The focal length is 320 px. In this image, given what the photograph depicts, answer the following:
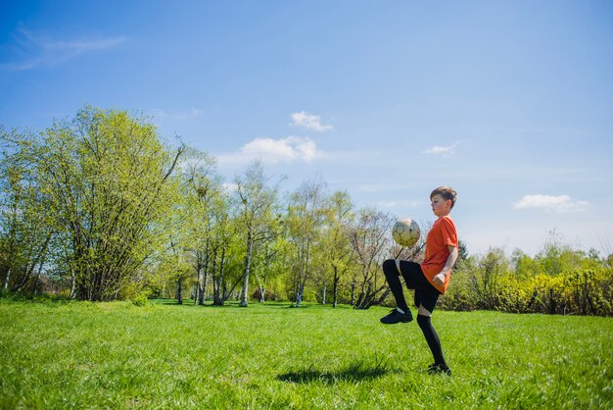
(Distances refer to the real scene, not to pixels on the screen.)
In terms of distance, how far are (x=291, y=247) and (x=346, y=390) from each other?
4042cm

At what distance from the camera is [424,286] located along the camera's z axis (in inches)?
184

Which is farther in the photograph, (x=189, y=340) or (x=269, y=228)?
(x=269, y=228)

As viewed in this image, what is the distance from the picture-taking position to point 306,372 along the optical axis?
4.73 m

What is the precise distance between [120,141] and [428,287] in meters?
21.9

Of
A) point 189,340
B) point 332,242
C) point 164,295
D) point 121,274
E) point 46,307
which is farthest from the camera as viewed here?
point 164,295

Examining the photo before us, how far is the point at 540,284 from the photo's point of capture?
21297mm

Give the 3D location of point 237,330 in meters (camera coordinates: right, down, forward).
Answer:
(-1.99, 3.59, 9.20)

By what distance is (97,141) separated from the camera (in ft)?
66.5

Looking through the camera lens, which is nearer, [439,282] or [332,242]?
[439,282]

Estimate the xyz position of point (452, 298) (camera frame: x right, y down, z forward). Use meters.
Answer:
(14.32, 9.14, 31.25)

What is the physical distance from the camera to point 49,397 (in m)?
3.17

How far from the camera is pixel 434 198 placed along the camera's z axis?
522 cm

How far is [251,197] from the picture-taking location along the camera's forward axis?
37312 mm

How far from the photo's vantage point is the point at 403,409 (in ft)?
10.9

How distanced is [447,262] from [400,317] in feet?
3.48

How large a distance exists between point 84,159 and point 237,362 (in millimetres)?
19238

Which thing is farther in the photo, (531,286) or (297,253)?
(297,253)

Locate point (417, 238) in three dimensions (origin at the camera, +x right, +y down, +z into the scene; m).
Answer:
(2.11, 0.64, 6.07)

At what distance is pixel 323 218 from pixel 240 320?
29020 millimetres

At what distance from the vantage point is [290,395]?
3.60 m

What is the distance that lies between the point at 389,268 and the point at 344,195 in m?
39.8

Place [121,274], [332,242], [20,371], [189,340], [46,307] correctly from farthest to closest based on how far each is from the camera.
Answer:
[332,242] > [121,274] > [46,307] > [189,340] > [20,371]
